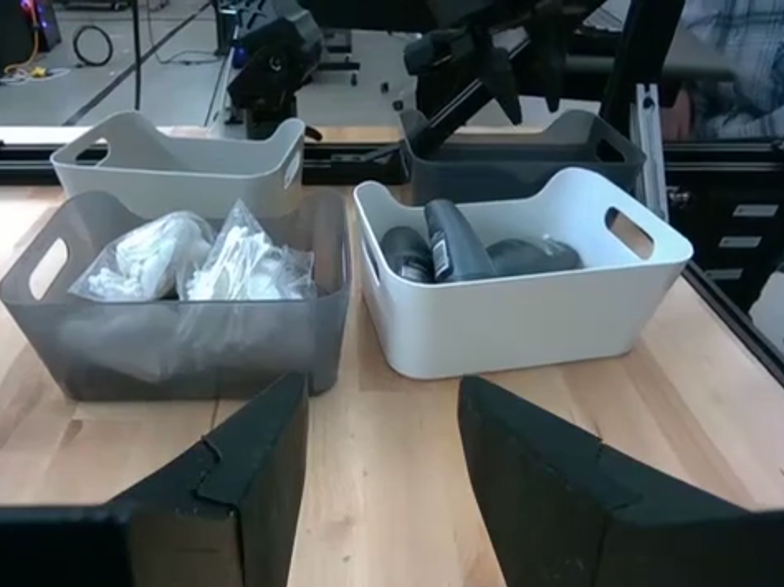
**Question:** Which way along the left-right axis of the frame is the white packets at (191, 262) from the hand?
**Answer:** left

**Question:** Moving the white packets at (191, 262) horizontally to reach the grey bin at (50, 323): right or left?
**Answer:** left

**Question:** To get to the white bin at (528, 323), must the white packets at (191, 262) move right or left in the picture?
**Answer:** right

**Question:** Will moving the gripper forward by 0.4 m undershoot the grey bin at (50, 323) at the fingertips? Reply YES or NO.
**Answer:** NO

